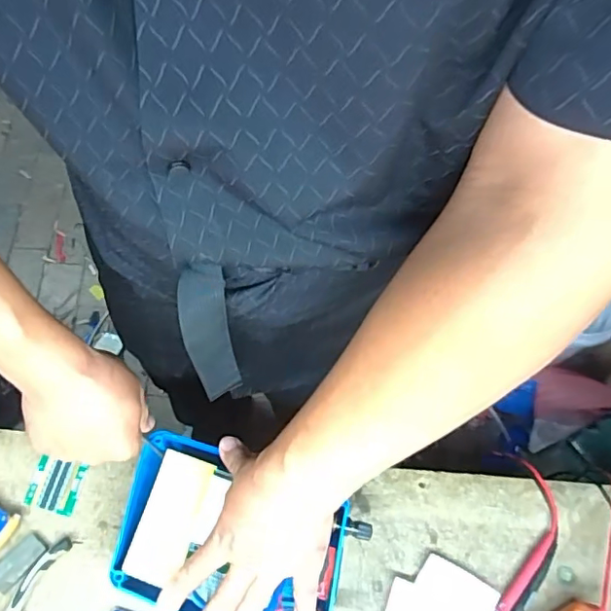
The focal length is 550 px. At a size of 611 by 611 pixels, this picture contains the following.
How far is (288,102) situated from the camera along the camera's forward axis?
224mm

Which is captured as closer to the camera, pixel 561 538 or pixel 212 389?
pixel 212 389

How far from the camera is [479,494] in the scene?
597 mm

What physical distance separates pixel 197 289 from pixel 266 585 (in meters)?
0.26

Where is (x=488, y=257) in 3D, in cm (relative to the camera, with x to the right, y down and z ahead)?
(7.1, -1.8, 24.0)

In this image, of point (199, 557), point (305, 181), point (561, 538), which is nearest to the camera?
point (305, 181)

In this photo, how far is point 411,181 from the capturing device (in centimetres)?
30.3

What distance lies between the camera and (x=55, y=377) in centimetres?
35.2

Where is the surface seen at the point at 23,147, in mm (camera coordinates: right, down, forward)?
(-891, -495, 1633)

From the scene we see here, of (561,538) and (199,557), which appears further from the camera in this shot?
(561,538)

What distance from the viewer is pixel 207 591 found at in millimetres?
455

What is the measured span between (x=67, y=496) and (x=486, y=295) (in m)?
0.48

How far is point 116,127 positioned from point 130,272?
0.637 feet

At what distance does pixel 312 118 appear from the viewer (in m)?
0.23

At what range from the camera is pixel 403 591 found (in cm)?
53.6

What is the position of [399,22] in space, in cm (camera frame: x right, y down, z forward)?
(2.6, -8.6, 18.4)

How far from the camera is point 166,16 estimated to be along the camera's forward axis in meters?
0.20

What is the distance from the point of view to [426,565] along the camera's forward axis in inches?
21.69

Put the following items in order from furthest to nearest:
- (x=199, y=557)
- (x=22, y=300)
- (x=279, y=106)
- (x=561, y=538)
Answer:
(x=561, y=538) > (x=199, y=557) > (x=22, y=300) > (x=279, y=106)

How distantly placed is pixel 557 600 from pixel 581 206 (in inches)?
19.32

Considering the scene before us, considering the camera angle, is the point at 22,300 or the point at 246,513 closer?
the point at 22,300

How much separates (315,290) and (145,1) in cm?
20.4

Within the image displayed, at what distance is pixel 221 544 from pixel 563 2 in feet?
1.30
